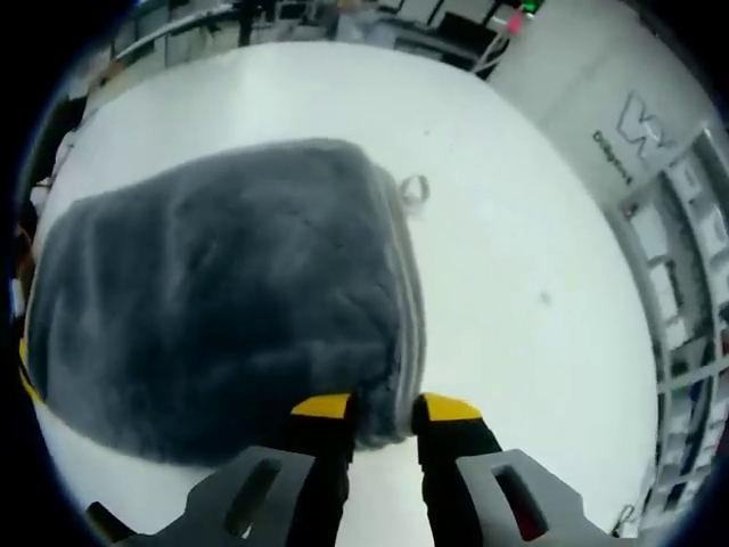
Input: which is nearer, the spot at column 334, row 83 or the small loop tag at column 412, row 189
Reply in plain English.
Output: For the spot at column 334, row 83 versus the small loop tag at column 412, row 189, closer to the camera is the small loop tag at column 412, row 189.
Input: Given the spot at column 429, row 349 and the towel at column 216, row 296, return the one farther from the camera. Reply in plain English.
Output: In terms of distance to the camera, between the spot at column 429, row 349 and the towel at column 216, row 296 the larger belongs to the spot at column 429, row 349.
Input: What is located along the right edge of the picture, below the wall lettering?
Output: Shelving holding various items.
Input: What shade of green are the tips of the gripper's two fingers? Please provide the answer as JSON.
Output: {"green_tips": false, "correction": "The tips of the gripper's fingers are yellow, not green."}
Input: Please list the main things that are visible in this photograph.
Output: The photograph shows a folded cloth with a small loop, a white table, a gripper with yellow-tipped fingers, shelving, and a wall with a logo.
